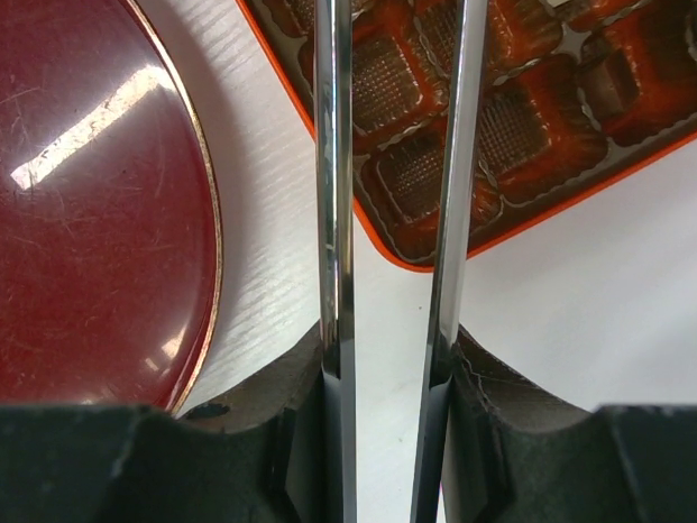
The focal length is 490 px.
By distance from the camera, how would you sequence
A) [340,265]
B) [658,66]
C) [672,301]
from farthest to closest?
[672,301], [658,66], [340,265]

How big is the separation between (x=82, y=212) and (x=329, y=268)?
0.564 ft

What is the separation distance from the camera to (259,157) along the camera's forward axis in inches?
8.65

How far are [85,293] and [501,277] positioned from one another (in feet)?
0.65

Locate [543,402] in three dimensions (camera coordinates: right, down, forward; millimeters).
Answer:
(32, 23, 75)

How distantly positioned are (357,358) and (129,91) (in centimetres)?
15.8

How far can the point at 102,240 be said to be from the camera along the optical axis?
230mm

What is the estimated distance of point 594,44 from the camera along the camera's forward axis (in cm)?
16.4

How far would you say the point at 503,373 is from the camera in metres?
0.09

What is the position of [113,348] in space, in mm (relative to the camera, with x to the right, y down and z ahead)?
(-113, 42, 245)

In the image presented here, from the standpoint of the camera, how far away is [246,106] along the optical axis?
0.702 feet

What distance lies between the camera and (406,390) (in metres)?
0.25

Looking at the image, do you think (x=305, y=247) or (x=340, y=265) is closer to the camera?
(x=340, y=265)

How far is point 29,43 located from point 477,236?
0.641 ft

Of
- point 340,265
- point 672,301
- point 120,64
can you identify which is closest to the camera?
point 340,265

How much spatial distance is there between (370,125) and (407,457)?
0.17 metres

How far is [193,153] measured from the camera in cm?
21.8

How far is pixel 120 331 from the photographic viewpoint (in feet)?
0.80

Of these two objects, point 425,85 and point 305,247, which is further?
point 305,247

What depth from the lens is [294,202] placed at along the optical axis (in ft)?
0.74

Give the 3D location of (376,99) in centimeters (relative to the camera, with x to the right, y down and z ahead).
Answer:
(1.3, -6.9, 20.8)

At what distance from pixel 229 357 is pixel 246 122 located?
114mm
